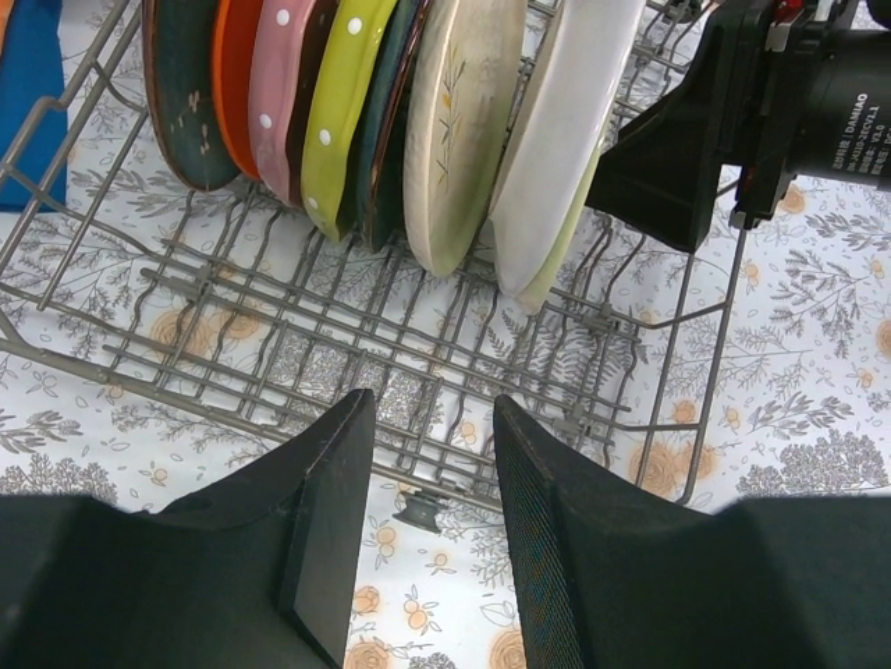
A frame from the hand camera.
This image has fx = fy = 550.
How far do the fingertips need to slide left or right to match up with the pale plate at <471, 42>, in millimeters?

right 20mm

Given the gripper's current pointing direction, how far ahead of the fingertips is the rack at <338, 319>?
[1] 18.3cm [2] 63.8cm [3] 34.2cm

[1] 18.3cm

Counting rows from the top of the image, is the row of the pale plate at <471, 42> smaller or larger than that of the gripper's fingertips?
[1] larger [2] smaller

[2] smaller

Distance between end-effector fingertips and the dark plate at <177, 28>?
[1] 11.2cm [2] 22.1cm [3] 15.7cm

[2] 22.1cm

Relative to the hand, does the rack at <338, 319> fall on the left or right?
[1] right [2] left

[2] left

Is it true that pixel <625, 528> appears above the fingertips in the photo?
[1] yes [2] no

[2] no

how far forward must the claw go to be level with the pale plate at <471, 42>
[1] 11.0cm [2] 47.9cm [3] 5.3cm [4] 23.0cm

[4] 23.0cm

